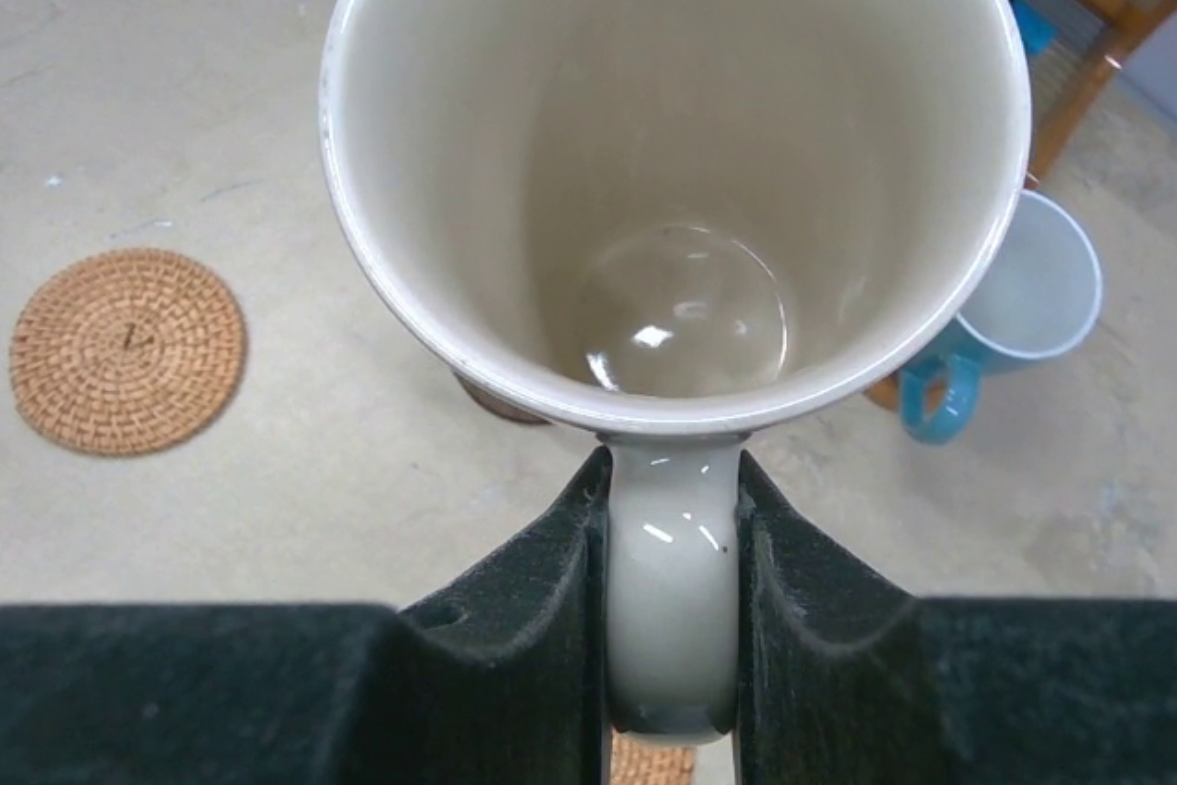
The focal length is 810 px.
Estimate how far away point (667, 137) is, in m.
0.166
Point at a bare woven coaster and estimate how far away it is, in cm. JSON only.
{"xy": [128, 337], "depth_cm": 37.1}
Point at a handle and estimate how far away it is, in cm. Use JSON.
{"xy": [935, 426], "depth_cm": 35.8}
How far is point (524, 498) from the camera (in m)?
0.394
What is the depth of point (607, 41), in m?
0.146
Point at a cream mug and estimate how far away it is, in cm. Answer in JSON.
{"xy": [674, 124], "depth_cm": 16.4}
